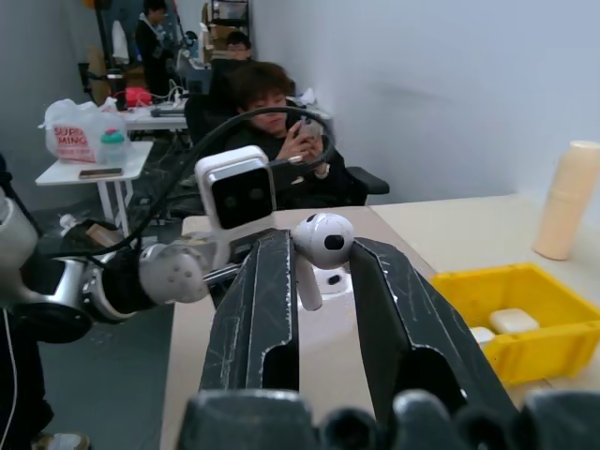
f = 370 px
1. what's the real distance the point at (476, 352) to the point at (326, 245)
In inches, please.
1.8 in.
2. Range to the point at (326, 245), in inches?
3.8 in.
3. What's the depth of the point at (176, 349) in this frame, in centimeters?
41.8 cm.
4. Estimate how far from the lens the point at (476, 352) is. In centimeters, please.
6.1 cm.
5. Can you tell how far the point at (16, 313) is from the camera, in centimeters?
30.9 cm.
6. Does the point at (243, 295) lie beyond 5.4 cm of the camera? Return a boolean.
True
